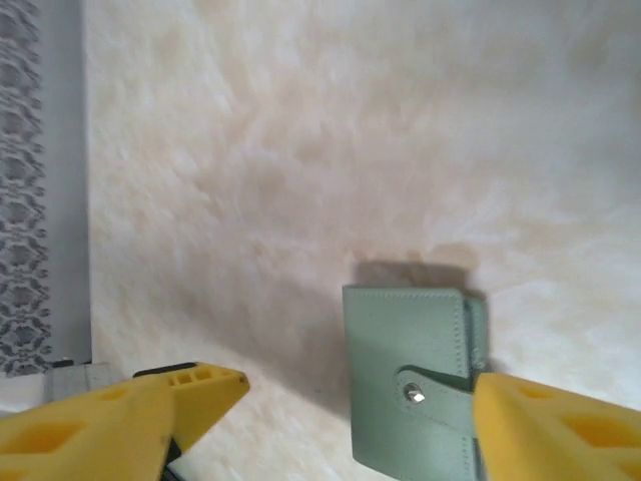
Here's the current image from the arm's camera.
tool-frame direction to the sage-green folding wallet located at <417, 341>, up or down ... down
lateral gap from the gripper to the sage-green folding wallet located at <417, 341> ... right by 0.048 m
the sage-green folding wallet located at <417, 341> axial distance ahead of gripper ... 0.088 m
